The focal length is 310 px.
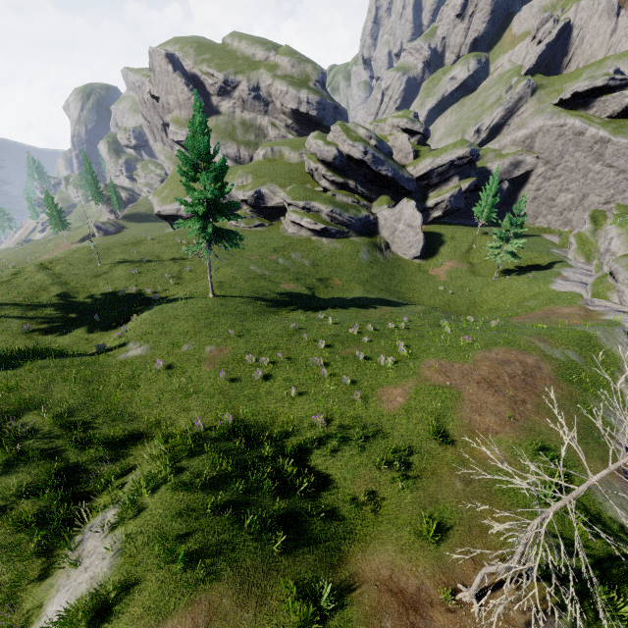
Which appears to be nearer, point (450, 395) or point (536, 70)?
point (450, 395)

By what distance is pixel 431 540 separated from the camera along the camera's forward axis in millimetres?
9984

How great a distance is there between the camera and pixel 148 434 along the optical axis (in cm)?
1523

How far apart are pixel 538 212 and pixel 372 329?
54.0 metres

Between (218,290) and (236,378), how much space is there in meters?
14.2

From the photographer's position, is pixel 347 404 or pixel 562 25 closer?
pixel 347 404

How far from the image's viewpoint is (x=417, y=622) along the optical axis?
815cm

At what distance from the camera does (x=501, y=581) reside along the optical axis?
8984 mm

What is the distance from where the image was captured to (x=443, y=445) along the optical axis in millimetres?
14352

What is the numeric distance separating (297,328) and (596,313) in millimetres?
26744

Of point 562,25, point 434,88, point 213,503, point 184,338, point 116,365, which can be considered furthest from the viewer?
point 434,88

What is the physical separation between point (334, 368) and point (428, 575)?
1129cm

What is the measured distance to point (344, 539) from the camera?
10836 millimetres

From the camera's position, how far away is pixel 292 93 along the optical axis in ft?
206

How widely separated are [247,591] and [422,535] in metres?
5.60

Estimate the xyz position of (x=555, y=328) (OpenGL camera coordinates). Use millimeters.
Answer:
(18126, -1066, -23531)

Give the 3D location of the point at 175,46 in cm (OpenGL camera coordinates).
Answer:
(-3153, 6073, -7131)

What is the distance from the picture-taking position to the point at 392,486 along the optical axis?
41.8ft

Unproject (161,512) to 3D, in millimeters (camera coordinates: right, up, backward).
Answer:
(-4878, -6353, -10039)

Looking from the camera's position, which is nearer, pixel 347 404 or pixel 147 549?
pixel 147 549

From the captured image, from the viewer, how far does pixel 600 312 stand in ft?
92.0

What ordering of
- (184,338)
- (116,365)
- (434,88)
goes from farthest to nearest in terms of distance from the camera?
1. (434,88)
2. (184,338)
3. (116,365)

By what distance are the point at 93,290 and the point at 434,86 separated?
90.6 meters
